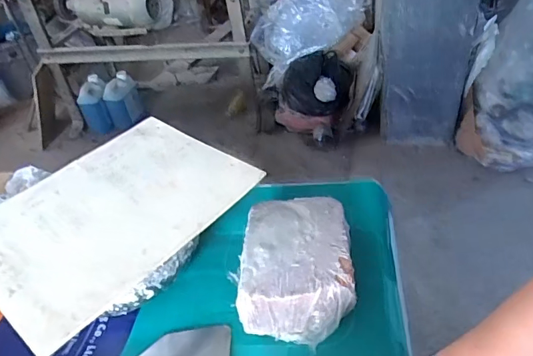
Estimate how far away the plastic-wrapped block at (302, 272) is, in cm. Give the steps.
Edges: (295, 198), (295, 343)
Real size ~ 16.2 cm
Apparent size = 343 - 198 = 145 px
Focal length ~ 440 px
Depth = focal length * real size / apparent size = 440 * 16.2 / 145 = 49.2 cm
